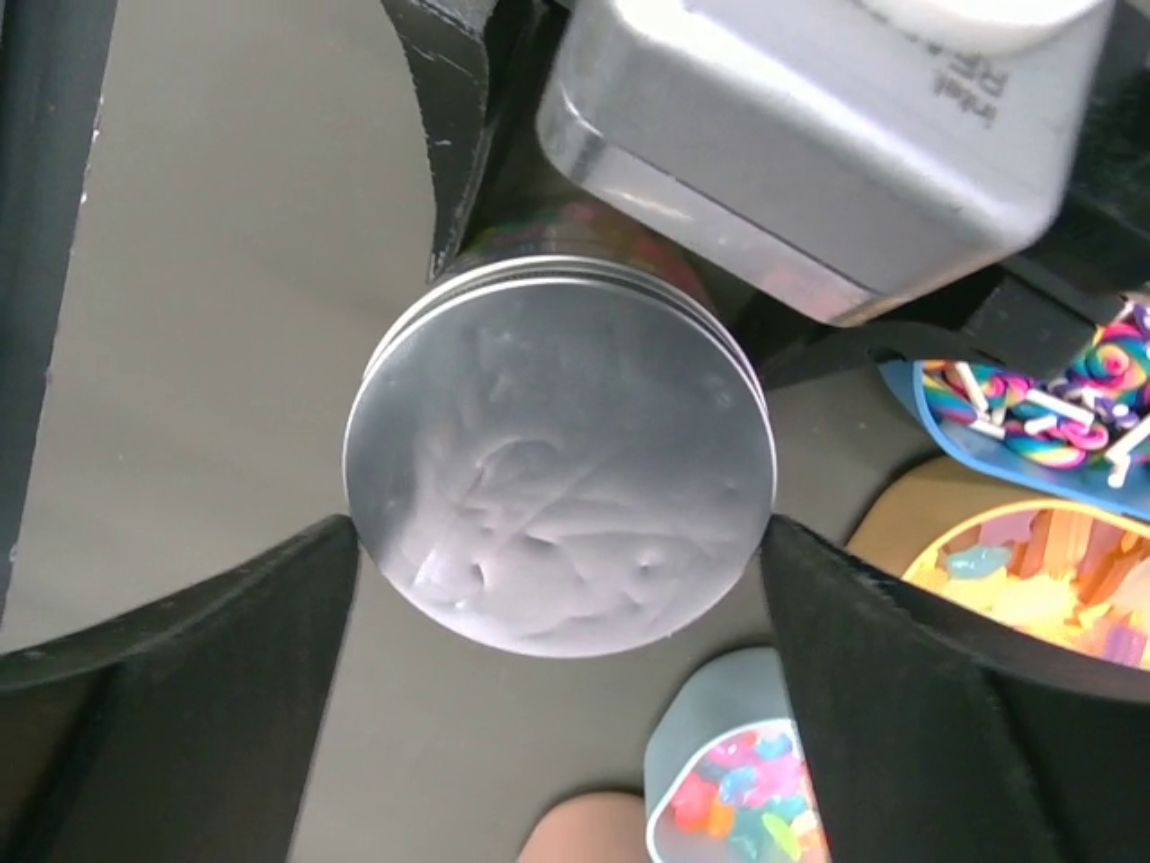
[INFO] the metal lid @ (561, 450)_width (cm): 8.1
[INFO] depth at the blue tray @ (964, 444) (cm): 19.9
